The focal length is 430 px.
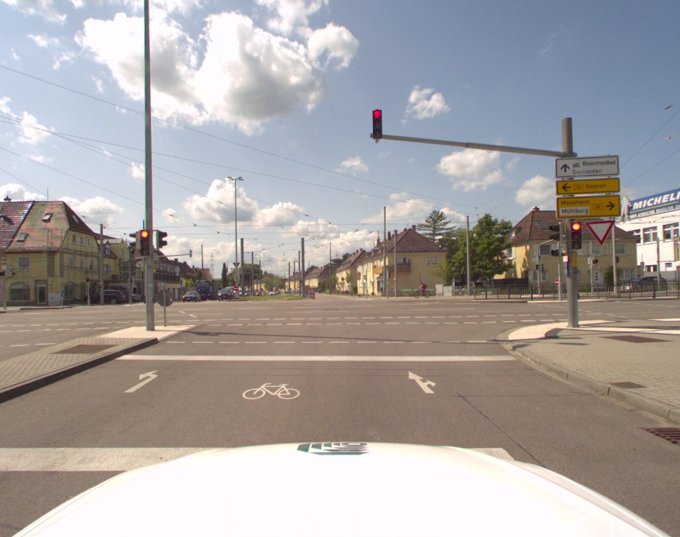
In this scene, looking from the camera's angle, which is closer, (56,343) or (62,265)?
(56,343)

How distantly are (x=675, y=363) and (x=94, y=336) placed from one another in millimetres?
13217

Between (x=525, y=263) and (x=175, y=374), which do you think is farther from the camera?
(x=525, y=263)

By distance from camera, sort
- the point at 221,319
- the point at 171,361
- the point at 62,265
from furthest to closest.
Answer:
the point at 62,265
the point at 221,319
the point at 171,361

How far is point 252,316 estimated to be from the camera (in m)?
18.1

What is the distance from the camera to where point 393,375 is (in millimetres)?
7095

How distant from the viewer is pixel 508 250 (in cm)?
5412

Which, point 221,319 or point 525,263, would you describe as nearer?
point 221,319

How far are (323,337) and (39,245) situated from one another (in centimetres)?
4960

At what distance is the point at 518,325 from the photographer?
1418 centimetres

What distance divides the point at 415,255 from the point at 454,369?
5702 centimetres

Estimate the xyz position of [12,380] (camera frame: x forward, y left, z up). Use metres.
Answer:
(5.99, 4.75, -1.61)

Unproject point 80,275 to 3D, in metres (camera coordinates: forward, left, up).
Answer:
(52.10, 32.35, -0.87)

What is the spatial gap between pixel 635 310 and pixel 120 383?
20.3 metres

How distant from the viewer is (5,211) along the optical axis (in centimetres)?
5101

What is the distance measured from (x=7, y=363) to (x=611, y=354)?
10901 millimetres

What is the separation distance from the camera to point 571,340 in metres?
10.4

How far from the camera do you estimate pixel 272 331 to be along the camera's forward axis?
1290 cm

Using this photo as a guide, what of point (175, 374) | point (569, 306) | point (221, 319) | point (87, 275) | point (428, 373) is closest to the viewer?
point (175, 374)

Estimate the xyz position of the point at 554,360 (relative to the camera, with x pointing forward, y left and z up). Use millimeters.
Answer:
(7844, -3892, -1652)

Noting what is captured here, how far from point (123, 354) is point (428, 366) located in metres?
6.23

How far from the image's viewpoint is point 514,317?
16593 mm

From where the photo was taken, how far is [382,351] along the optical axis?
372 inches
